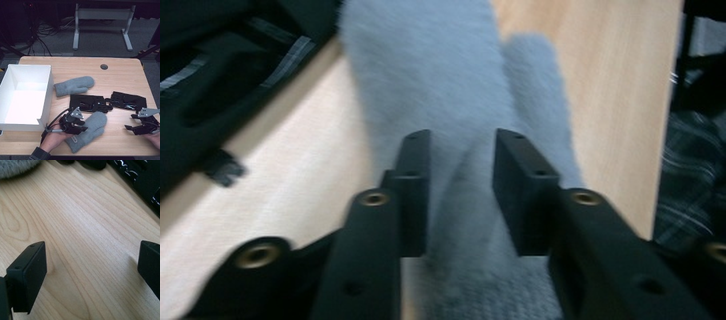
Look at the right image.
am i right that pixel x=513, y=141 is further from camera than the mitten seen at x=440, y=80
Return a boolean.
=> false
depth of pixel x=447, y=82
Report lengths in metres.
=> 0.15m
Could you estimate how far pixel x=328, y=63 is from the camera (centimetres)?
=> 15cm
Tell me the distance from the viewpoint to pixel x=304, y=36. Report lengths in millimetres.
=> 144mm
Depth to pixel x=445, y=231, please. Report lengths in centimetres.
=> 12cm
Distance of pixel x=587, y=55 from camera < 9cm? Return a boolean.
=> false
